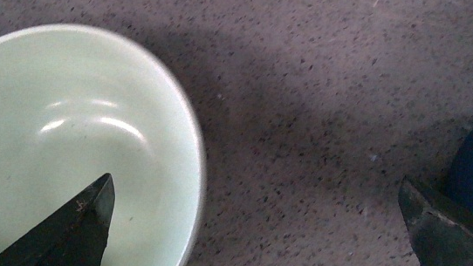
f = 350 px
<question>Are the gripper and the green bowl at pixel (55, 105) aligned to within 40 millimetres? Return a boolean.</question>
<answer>False</answer>
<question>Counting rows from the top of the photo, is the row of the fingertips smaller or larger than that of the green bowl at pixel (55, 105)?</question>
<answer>The row number is larger for the fingertips.</answer>
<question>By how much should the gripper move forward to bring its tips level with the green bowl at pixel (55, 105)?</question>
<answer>Something like 7.5 centimetres.</answer>
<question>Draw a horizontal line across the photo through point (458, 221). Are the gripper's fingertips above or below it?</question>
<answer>In the photo, the gripper's fingertips are above point (458, 221).</answer>
